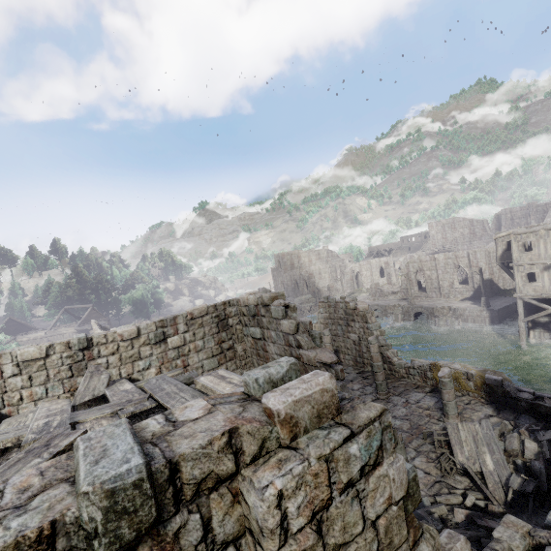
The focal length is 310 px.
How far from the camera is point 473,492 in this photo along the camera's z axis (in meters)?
9.44

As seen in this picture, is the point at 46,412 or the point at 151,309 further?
the point at 151,309

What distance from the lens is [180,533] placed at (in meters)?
1.90

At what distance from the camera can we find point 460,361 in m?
27.9

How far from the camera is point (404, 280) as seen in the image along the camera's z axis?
5208 cm

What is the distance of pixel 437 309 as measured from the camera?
4146 centimetres

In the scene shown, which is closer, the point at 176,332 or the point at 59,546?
the point at 59,546

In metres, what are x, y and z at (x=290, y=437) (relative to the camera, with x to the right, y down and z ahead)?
(0.11, 1.21, 2.33)

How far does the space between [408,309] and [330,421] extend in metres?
46.8

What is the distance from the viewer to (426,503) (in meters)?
9.03

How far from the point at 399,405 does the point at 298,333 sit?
938 cm

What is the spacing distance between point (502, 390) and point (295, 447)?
15.9 metres

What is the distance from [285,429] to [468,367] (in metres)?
16.6

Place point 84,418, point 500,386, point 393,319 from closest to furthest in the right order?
point 84,418, point 500,386, point 393,319

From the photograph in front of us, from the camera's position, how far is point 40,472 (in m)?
2.03

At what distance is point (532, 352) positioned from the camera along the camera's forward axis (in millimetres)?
26683

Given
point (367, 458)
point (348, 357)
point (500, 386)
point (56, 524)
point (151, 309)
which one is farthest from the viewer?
point (151, 309)

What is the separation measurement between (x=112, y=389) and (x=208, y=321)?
474cm

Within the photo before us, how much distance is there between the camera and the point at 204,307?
12094mm

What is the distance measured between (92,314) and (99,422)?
53291 millimetres

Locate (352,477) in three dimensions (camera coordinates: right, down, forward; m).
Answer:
(0.56, 1.49, 2.30)

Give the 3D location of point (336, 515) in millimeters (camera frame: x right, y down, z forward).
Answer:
(428, 1688, 2192)
